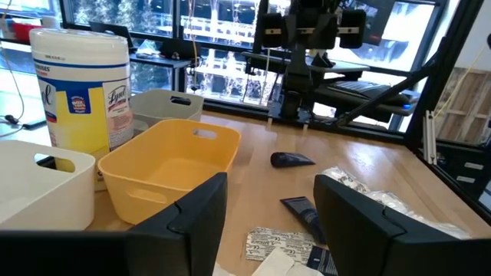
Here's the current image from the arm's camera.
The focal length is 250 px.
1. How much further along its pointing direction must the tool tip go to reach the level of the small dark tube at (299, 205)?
Roughly 22.3 centimetres.
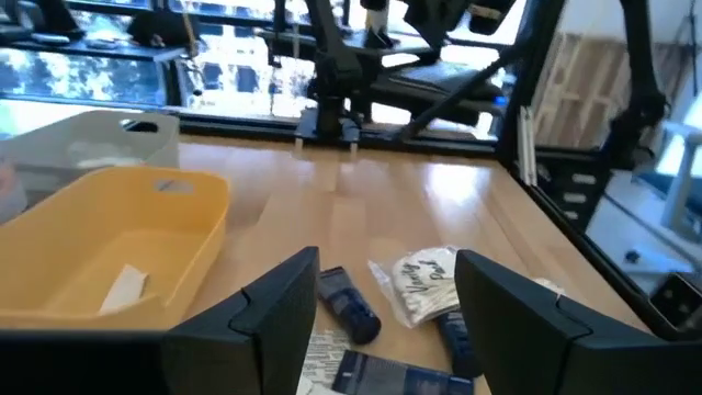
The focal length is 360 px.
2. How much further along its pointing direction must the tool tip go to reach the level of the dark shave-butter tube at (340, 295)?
Roughly 17.8 centimetres.
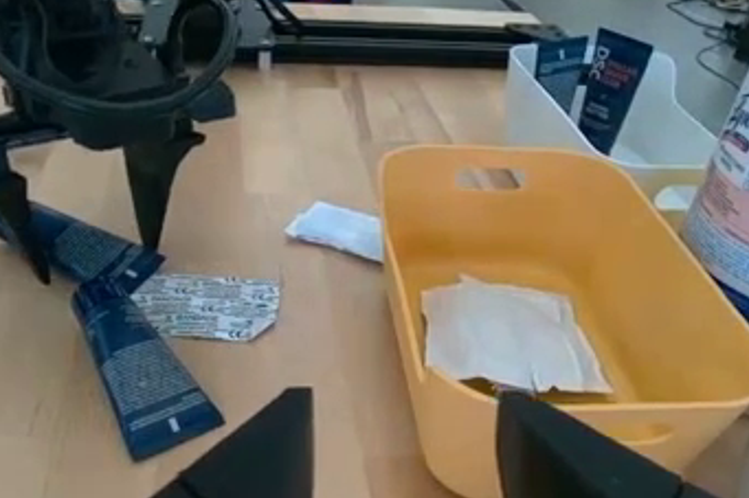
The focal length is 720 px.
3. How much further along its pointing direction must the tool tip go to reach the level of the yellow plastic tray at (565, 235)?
Roughly 32.5 centimetres.
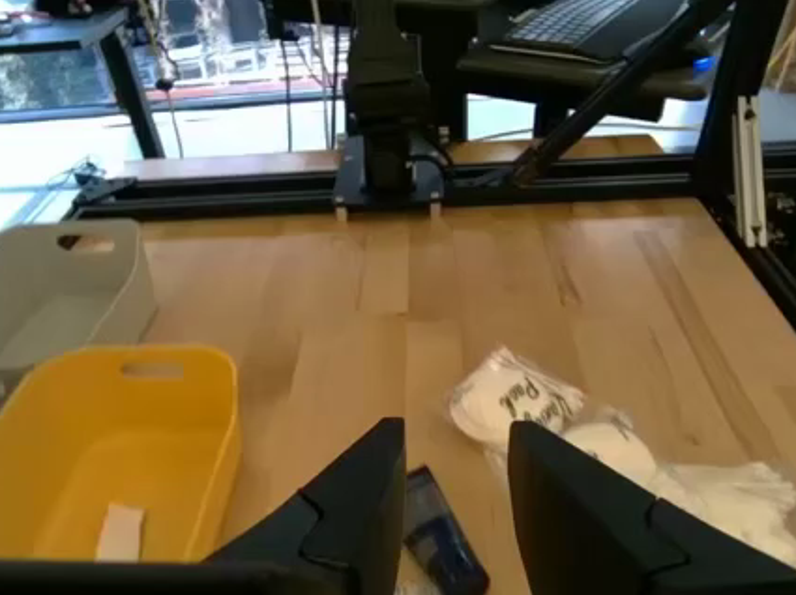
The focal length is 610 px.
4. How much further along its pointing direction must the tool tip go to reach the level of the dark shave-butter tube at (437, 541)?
Roughly 19.7 centimetres.
